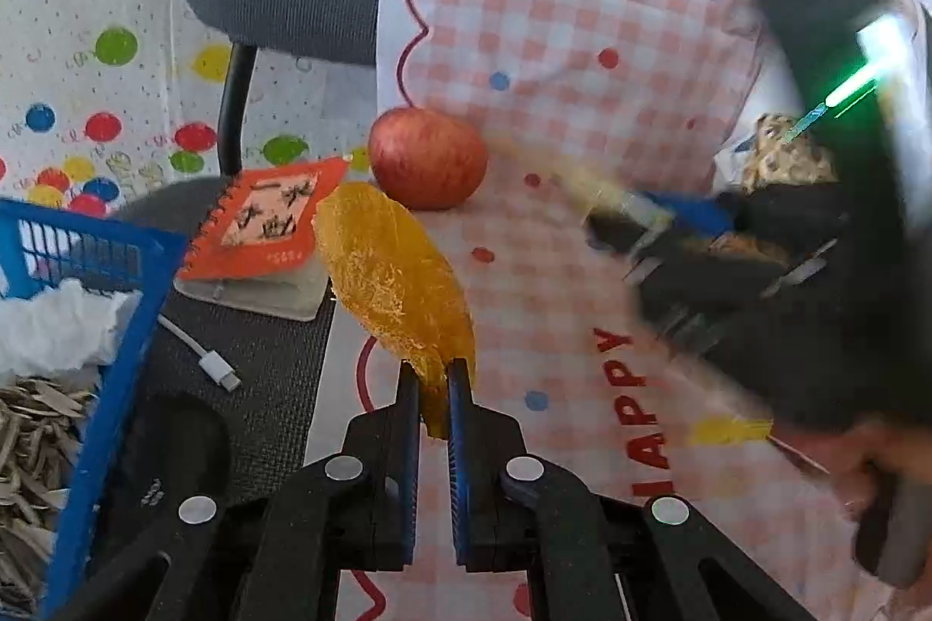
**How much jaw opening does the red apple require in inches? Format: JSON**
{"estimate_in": 3.1}

